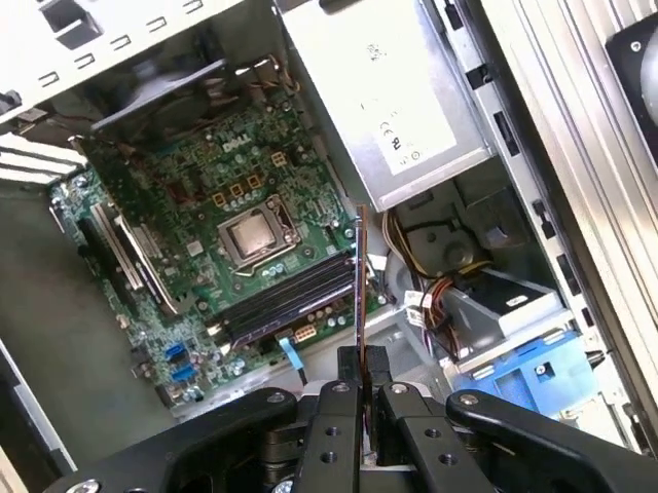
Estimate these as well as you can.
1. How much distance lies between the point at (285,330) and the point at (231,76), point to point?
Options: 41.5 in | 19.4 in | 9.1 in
9.1 in
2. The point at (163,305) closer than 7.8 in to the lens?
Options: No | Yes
No
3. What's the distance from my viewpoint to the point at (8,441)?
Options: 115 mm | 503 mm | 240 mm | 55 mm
240 mm
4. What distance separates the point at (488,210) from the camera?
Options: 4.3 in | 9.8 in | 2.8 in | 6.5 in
9.8 in
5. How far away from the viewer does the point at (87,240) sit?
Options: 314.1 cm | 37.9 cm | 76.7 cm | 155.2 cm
37.9 cm
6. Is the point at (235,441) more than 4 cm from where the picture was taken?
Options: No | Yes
Yes
